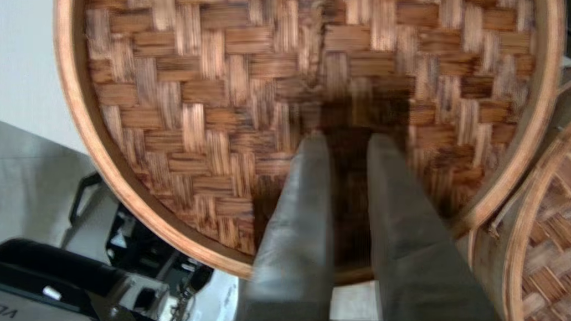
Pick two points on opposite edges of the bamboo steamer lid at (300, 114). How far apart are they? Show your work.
Actual size ≈ 25.8 cm
Opposite edges: (72, 114), (549, 114)
Size in the image = 549 - 72 = 477 px
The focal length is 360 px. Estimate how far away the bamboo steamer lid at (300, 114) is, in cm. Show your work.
Distance = focal length · actual size / size in the image = 360 · 25.8 / 477 = 19.5 cm
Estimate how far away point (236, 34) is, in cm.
18.8
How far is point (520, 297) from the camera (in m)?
0.218
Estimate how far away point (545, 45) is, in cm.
19.7
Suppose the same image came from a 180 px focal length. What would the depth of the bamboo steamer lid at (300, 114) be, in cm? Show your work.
Distance = focal length · actual size / size in the image = 180 · 25.8 / 477 = 9.7 cm
